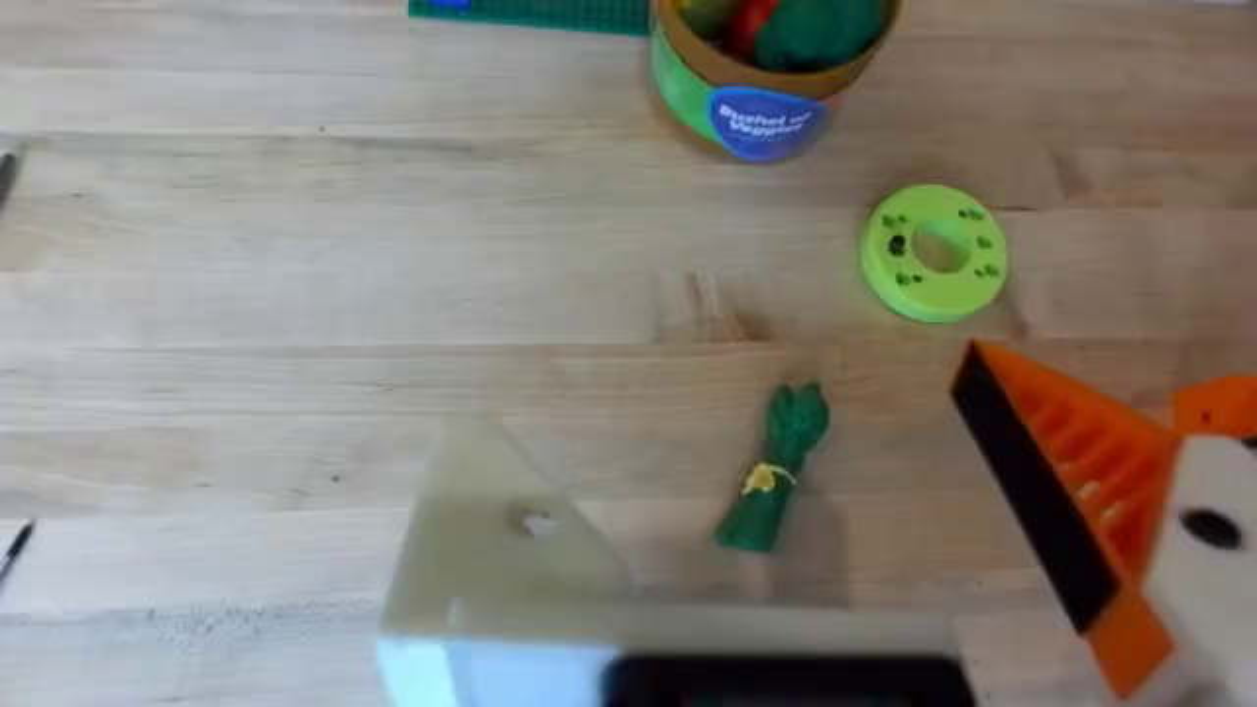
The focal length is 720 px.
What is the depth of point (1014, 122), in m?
0.519
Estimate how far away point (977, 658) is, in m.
0.387
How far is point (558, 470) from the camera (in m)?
0.400
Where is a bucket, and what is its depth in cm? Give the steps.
Position in the image: (749, 110)
Opposite edges: (653, 81), (853, 81)
Size in pixels = 853 - 653 = 200 px
True size ~ 11.6 cm
Distance = focal length * true size / size in pixels = 720 * 11.6 / 200 = 41.8 cm
